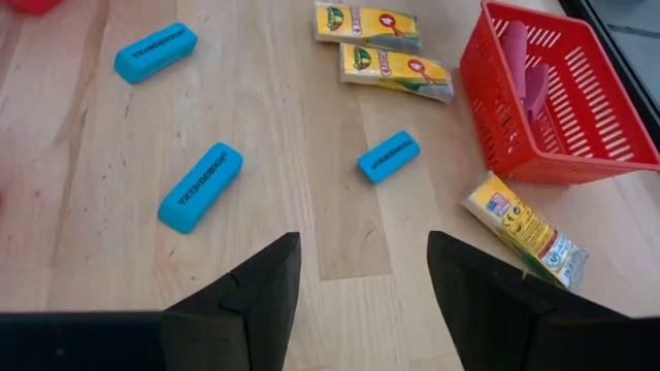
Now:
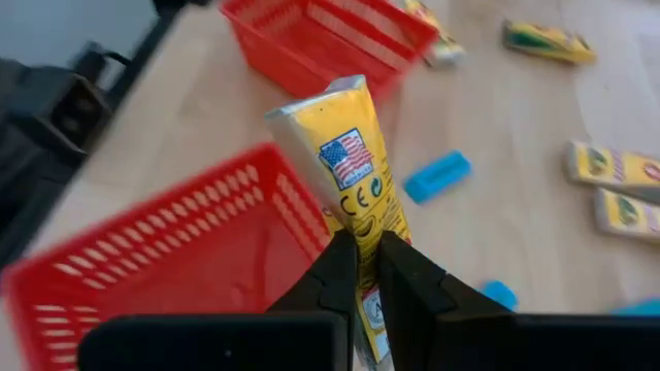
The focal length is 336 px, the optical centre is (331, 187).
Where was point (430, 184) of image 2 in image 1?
[143, 58]
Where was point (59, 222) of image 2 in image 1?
out of view
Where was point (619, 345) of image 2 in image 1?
on the gripper
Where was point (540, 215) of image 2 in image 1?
[285, 79]
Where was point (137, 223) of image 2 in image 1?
out of view
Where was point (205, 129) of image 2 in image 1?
out of view
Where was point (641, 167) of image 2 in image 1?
[378, 18]
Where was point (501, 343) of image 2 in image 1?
on the gripper
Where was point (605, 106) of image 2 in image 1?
out of view
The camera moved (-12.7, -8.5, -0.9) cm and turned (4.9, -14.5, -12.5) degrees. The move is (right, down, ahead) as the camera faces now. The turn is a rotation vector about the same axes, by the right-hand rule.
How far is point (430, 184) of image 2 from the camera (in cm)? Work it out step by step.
Same point in image 1: (143, 58)
Lens distortion: small
Without the rotation = (143, 58) rotated by (-4.9, 14.5, 12.5) degrees = (271, 75)
Shift in x = 271 − 430 = -159 px
Pixels from centre = 271 − 331 = -60 px
Depth = (focal length × move right − pixels from centre × move ahead) / shift = (336 × (-12.7) − (-60) × (-0.9)) / (-159) = (-4267.2 − 54) / (-159) = -4321.2 / (-159) = 27.2 cm
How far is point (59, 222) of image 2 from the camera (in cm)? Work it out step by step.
Same point in image 1: out of view, so can't triangulate
Estimated depth ≈ 23.1 cm
